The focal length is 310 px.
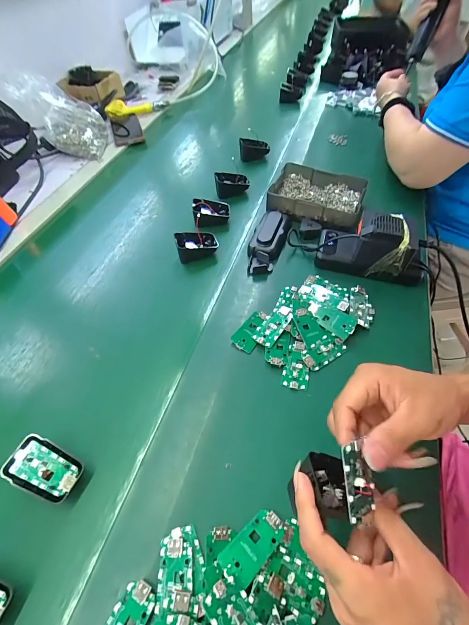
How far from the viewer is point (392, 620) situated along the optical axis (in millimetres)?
183

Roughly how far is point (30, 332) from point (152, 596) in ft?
1.215

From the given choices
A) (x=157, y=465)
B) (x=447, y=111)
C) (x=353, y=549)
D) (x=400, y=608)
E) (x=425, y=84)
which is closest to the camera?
(x=400, y=608)

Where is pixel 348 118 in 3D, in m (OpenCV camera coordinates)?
(0.312, -0.531, 0.847)

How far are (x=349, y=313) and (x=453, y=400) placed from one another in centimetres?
18.3

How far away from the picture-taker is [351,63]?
100.0 cm

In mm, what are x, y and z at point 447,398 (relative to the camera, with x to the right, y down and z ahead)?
(171, 69, 248)

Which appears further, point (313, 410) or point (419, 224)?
point (419, 224)

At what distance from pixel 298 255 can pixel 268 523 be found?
37.8 centimetres

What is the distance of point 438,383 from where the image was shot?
0.264m

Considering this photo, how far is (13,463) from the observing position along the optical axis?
308mm

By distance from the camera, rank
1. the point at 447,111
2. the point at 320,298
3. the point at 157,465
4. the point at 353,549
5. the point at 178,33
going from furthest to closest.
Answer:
the point at 178,33 → the point at 447,111 → the point at 320,298 → the point at 157,465 → the point at 353,549

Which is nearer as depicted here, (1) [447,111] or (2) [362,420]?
(2) [362,420]

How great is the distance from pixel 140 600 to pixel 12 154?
896 millimetres

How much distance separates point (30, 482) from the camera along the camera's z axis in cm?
30.6

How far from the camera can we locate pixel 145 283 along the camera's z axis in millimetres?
518

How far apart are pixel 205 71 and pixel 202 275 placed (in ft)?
3.074

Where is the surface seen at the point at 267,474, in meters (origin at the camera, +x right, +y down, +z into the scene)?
(0.035, 0.169, 0.322)

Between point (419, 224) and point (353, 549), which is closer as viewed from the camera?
point (353, 549)

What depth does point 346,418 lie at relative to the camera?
24.8 centimetres

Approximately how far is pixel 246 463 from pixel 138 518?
11.7 cm

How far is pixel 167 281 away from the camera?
20.32 inches

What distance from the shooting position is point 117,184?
807 mm
